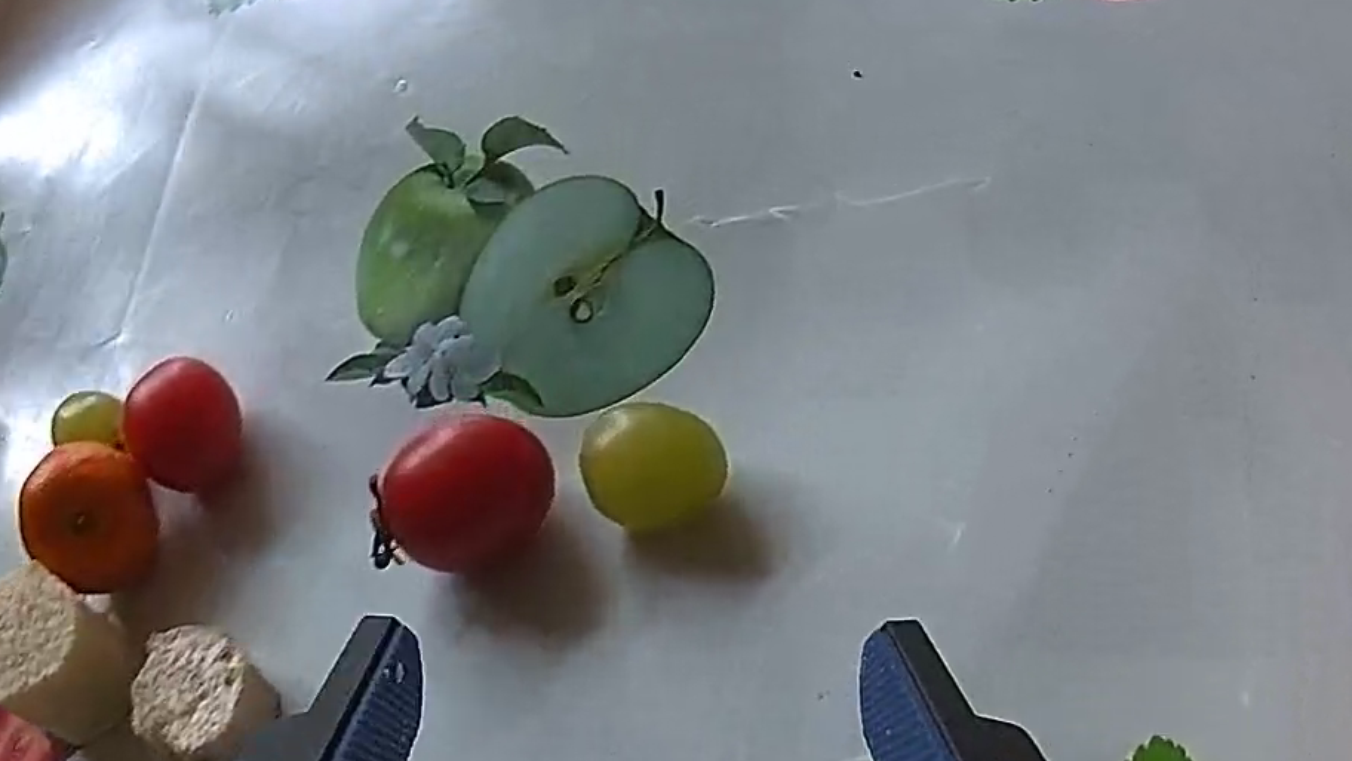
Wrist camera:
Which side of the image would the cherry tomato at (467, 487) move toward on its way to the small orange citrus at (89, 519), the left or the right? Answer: Left
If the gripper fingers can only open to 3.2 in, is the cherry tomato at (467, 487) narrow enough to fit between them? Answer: Yes
